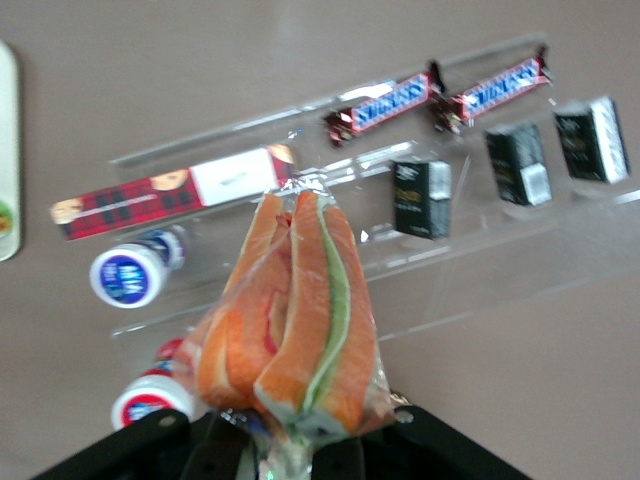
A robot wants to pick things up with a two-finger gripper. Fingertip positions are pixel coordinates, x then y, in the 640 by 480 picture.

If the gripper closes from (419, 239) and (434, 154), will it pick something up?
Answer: Yes

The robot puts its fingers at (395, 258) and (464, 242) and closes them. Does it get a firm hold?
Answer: No

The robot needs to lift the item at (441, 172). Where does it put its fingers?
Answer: [[389, 200], [452, 193]]

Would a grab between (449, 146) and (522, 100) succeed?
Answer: No

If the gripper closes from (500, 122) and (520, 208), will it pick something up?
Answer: Yes

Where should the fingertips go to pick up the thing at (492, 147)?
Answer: [[483, 179], [547, 155]]

